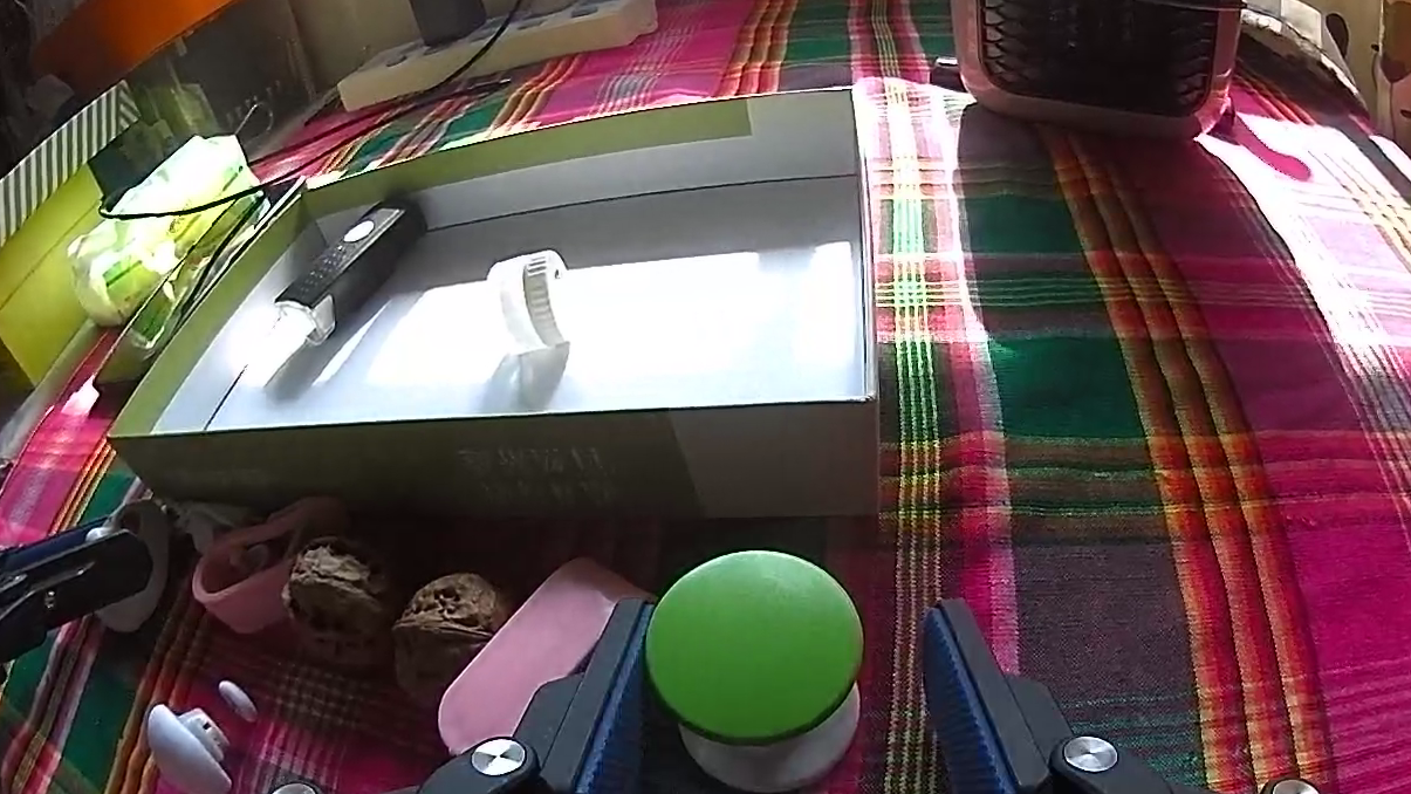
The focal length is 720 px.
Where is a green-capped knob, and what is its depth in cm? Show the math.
Position in the image: (754, 642)
Endpoints: (645, 647), (861, 647)
Size in the image = 861 - 645 = 216 px
Actual size ≈ 3.3 cm
Depth = focal length · actual size / size in the image = 720 · 3.3 / 216 = 11.0 cm
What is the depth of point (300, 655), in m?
0.145
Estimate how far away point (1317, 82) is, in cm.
30.0
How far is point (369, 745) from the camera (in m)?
0.129
